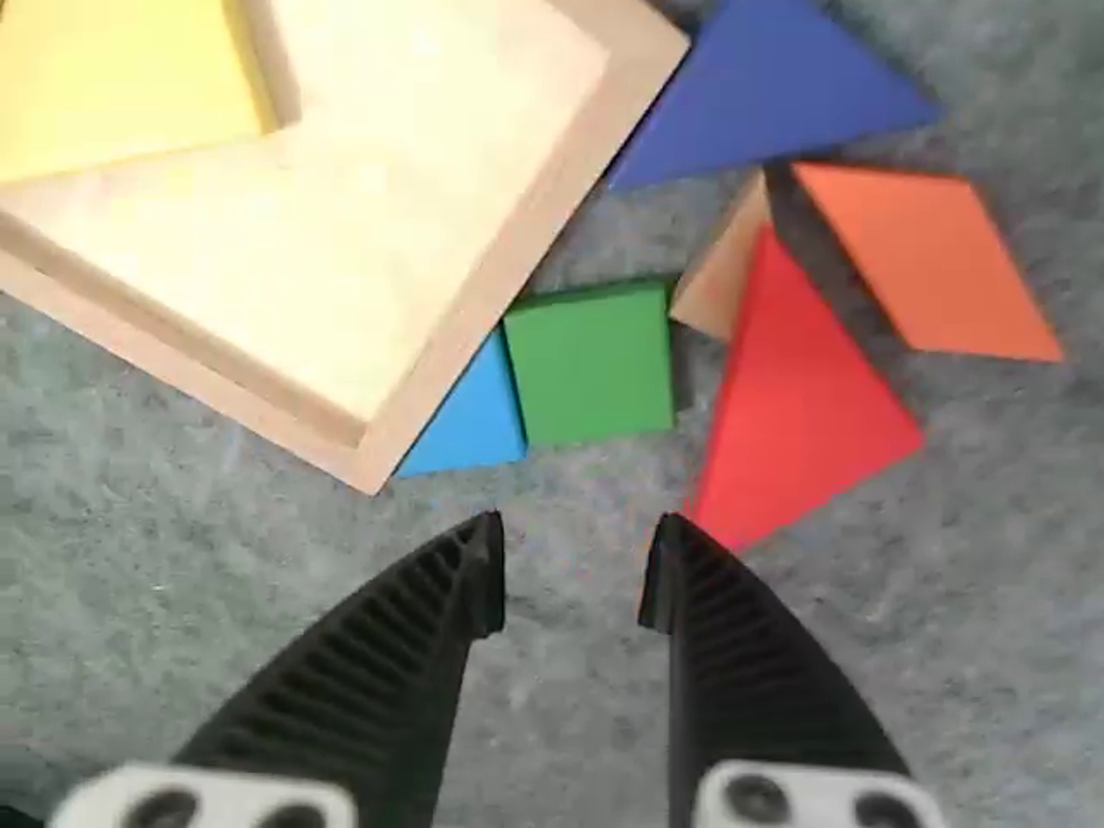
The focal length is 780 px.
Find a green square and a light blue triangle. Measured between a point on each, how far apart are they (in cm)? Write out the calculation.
Green square: pixel (595, 364), depth ≈ 17.7 cm
Light blue triangle: pixel (466, 423), depth ≈ 18.7 cm
Offset across the image ≈ 3.3 cm
Depth offset = 18.7 - 17.7 = 1.0 cm
Total distance = √(offset across the image² + depth offset²) = √(3.3² + 1.0²) = 3.4 cm
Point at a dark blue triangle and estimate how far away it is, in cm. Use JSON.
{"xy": [770, 87], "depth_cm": 14.9}
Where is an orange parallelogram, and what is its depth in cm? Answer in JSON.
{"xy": [925, 261], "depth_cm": 16.1}
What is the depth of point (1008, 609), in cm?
21.6
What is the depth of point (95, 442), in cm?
20.3
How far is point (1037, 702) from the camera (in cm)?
23.1
